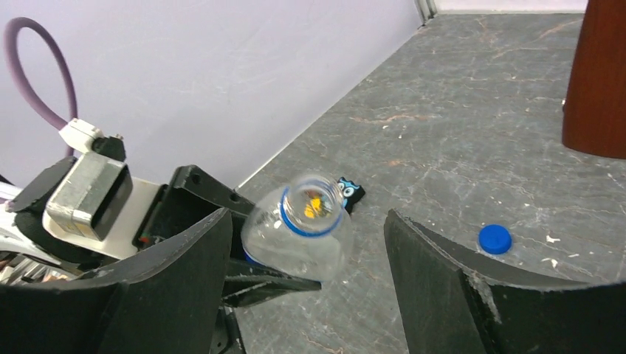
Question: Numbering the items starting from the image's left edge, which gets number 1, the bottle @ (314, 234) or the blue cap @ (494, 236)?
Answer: the bottle

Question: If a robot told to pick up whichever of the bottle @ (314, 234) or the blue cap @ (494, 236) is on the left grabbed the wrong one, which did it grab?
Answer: the blue cap

